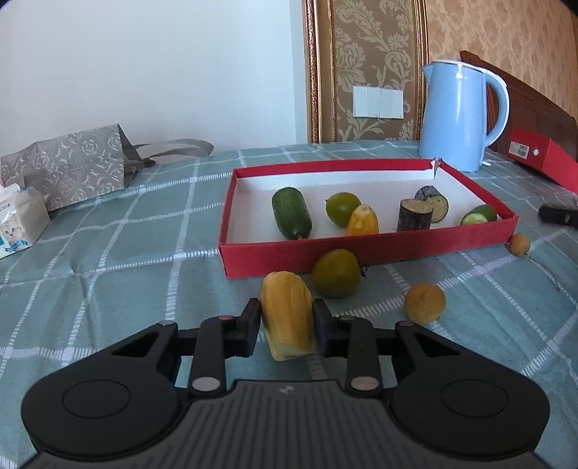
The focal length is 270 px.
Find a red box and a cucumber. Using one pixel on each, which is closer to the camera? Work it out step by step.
Red box: at (259, 251), depth ≈ 20.0 cm
Cucumber: at (289, 207), depth ≈ 25.0 cm
Comparison: 20.0 < 25.0
Closer to the camera: red box
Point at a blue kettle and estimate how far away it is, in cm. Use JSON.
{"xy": [454, 135], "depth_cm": 44.1}
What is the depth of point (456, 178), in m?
0.332
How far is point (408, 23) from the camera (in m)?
0.551
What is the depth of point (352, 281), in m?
0.184
